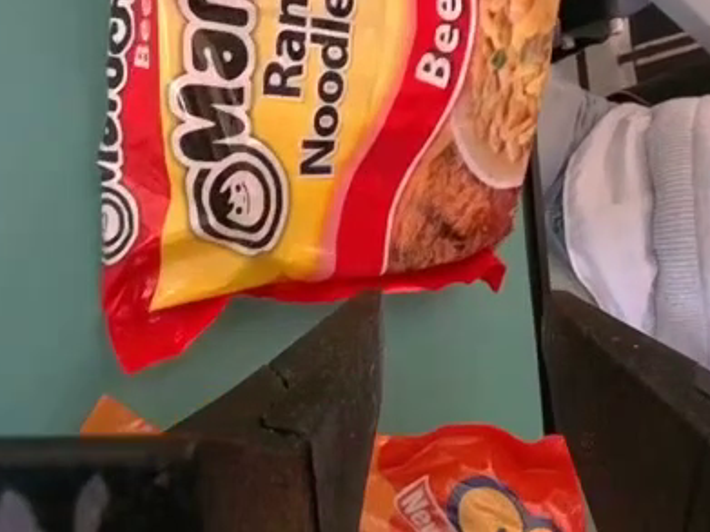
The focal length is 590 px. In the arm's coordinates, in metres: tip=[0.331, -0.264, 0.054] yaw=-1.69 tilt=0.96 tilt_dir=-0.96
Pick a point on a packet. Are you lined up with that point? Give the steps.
Packet: pixel (331, 6)
Spot straight below the gripper: (298, 325)
Gap right in the image ≈ -0.024 m, ignoring height (the point only appears right of the landing spot because of the viewpoint)
Gap up in the image ≈ 0.060 m
Image right, in the arm's axes = (cos(yaw), sin(yaw)) = (cos(-1.69), sin(-1.69)) = (-0.119, -0.993)
Image up, in the arm's axes = (-sin(yaw), cos(yaw)) = (0.993, -0.119)
Move = gap right × image right + gap up × image up = -0.024 × (-0.119, -0.993) + 0.060 × (0.993, -0.119) = (0.062, 0.017) m
New position = tip + move = (0.331, -0.264) + (0.062, 0.017) = (0.393, -0.247) m
Length of the move = √(0.062² + 0.017²) = 0.064 m
Lined up (within 0.02 m)? 0.064 ≥ 0.02, so no
